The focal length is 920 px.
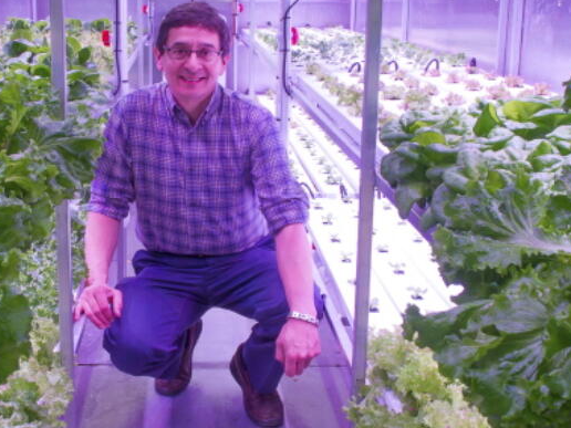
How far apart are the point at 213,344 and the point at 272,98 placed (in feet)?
21.9

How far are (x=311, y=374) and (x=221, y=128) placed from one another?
5.28ft

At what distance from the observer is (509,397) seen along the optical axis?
1346 mm

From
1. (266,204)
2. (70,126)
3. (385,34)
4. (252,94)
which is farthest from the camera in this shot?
(252,94)

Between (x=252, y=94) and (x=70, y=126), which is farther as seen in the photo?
(x=252, y=94)

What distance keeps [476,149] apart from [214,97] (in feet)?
5.17

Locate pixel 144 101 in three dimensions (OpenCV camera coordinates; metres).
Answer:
(-0.56, -0.45, 3.60)

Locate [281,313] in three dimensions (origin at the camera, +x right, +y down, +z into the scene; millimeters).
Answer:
(-22, 393, 3668)

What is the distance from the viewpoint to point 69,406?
3.37 meters

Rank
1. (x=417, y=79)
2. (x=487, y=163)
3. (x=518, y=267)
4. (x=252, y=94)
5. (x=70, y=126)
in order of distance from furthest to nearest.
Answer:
(x=252, y=94) → (x=417, y=79) → (x=70, y=126) → (x=487, y=163) → (x=518, y=267)

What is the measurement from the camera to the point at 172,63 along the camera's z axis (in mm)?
3492

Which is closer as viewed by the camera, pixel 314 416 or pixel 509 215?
pixel 509 215

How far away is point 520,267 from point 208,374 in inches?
121

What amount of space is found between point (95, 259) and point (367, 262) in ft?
3.33

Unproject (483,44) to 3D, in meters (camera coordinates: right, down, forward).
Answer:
(1.21, -1.06, 5.94)

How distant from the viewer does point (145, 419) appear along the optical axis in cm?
404

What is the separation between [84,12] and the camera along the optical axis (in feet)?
41.4

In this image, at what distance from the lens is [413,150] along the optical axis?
2.47 metres

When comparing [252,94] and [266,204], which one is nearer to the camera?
[266,204]

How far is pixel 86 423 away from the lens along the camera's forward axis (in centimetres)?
398

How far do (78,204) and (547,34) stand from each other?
2.52 meters

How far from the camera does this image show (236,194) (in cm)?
369

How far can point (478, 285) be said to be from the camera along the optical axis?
1771mm
